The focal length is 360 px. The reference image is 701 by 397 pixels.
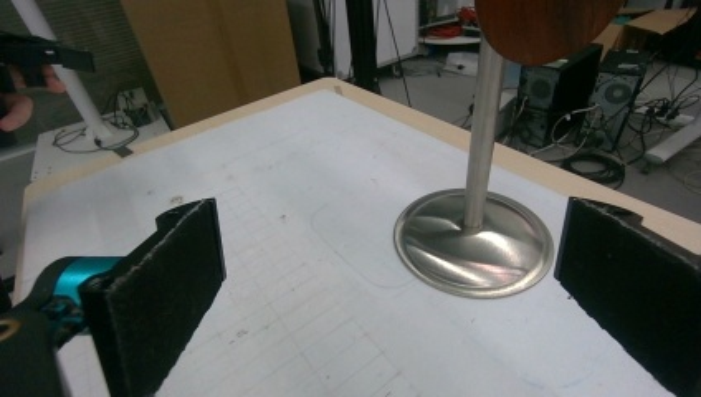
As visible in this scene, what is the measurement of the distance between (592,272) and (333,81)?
0.778 metres

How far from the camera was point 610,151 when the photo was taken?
150.2 centimetres

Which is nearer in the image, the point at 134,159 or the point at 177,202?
the point at 177,202

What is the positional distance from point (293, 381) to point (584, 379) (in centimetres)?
19.8

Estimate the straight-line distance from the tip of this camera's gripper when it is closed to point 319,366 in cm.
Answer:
19.5

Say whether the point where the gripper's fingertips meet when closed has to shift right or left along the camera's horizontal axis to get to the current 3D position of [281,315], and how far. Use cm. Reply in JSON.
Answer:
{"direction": "left", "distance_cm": 6.7}

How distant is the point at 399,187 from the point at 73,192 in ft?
1.513

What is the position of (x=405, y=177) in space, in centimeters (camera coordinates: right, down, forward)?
(6.8, -2.4, 44.2)

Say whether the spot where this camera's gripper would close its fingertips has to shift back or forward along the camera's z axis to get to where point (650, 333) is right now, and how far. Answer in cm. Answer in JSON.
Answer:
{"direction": "back", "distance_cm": 5.2}

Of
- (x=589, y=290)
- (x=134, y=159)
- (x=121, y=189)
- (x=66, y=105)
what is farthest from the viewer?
(x=66, y=105)

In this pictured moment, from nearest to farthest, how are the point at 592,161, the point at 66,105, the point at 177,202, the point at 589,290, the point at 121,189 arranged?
the point at 589,290 < the point at 177,202 < the point at 121,189 < the point at 592,161 < the point at 66,105

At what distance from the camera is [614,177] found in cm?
137.9

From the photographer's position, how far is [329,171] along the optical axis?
0.475 m

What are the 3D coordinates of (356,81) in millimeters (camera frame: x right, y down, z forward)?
(26, -494, 1533)

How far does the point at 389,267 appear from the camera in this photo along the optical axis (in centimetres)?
33.2

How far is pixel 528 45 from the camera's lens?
7.48 inches

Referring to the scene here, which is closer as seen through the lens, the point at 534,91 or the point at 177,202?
the point at 177,202

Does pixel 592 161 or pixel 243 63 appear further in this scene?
pixel 243 63

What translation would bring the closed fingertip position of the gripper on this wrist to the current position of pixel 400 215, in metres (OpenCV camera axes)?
(0.045, 0.013, 0.271)

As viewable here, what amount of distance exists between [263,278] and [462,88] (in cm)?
221.8

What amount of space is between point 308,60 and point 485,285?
2305mm

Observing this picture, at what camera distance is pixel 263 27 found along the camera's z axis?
1838 mm

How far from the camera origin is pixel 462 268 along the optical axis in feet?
1.028

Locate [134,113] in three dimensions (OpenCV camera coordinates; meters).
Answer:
(-1.233, -0.484, 2.044)

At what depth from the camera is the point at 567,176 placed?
412 millimetres

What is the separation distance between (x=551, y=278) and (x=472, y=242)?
0.070m

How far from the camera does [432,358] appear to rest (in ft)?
0.855
